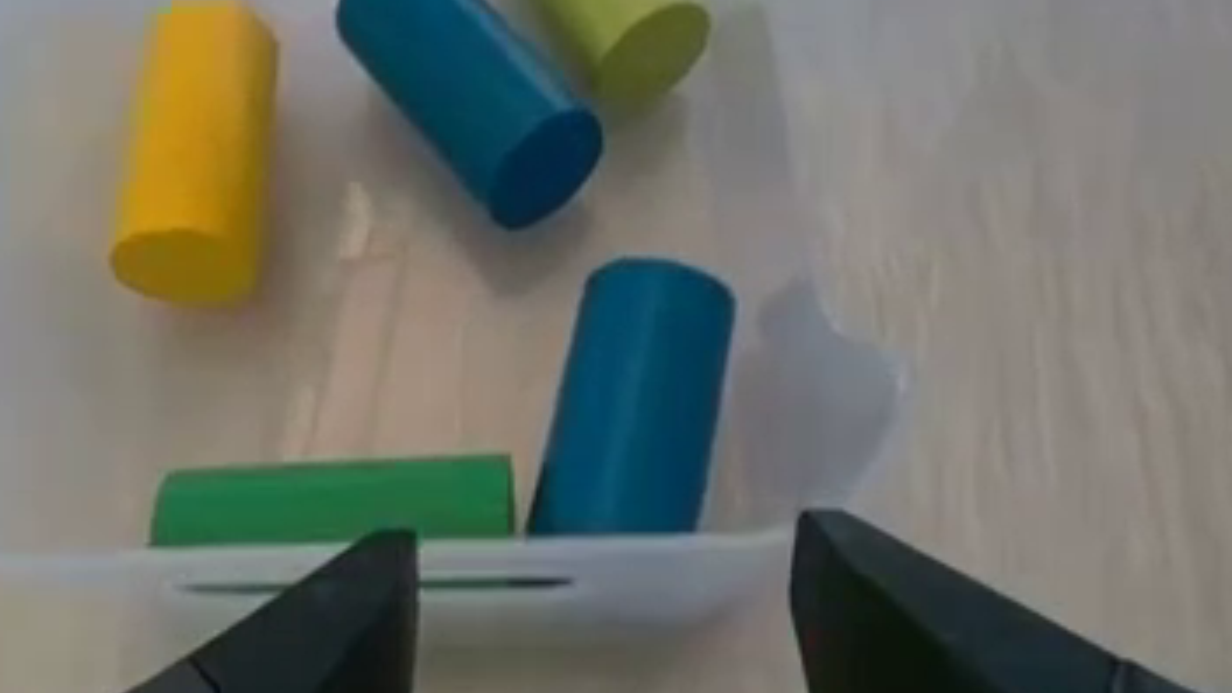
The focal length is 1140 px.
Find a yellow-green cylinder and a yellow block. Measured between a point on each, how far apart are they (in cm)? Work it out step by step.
Yellow-green cylinder: pixel (617, 8), depth: about 23.0 cm
Yellow block: pixel (190, 204), depth: about 21.8 cm
Difference in the image plane: about 9.4 cm
Depth difference = 23.0 - 21.8 = 1.2 cm
Straight-line distance = sqrt(difference in the image plane^2 + depth difference^2) = sqrt(9.4^2 + 1.2^2) = 9.5 cm
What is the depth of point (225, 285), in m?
0.230
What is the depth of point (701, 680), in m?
0.202
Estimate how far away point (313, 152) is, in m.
0.261
